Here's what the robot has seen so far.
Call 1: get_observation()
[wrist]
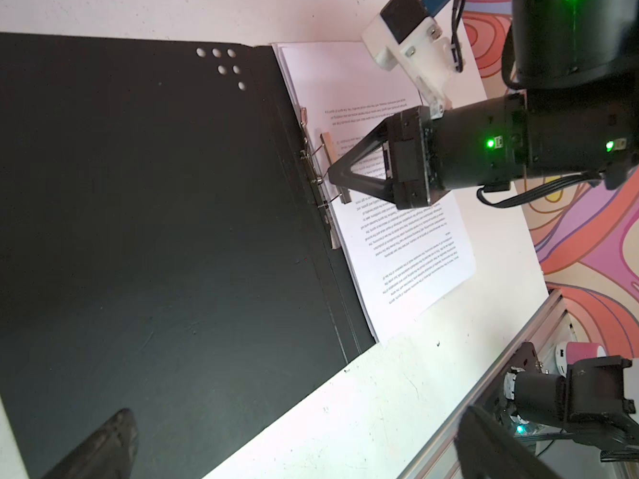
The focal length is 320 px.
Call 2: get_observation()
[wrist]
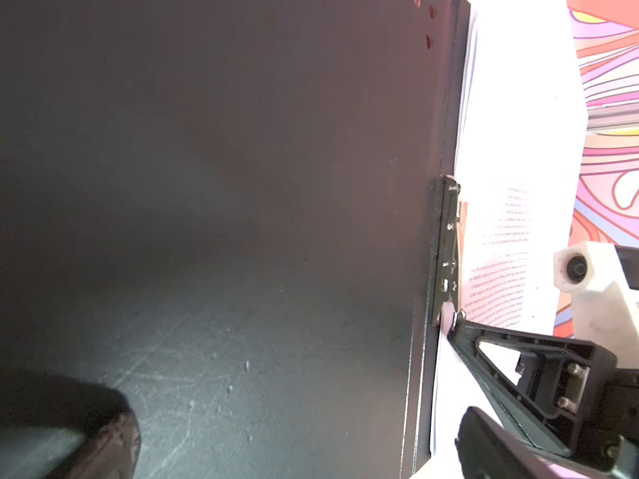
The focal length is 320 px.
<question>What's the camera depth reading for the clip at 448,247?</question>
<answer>It's roughly 245 mm from the lens.</answer>
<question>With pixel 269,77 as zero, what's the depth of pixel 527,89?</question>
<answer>Roughly 242 mm.</answer>
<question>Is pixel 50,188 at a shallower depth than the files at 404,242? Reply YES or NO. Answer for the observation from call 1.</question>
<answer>YES</answer>
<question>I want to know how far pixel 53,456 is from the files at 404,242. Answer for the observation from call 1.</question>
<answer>Around 368 mm, point to point.</answer>
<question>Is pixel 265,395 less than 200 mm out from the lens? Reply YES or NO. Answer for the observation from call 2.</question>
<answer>YES</answer>
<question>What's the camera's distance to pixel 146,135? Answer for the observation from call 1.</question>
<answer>Around 240 mm.</answer>
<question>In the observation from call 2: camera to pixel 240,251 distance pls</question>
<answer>Pixel 240,251 sits about 115 mm away.</answer>
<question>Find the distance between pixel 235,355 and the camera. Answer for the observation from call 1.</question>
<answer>Estimated at 250 mm.</answer>
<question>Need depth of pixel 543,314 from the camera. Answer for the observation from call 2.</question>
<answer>526 mm.</answer>
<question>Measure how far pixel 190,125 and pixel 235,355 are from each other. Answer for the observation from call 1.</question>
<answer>approx 180 mm</answer>
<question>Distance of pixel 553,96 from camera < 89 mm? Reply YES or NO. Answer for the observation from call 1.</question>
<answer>NO</answer>
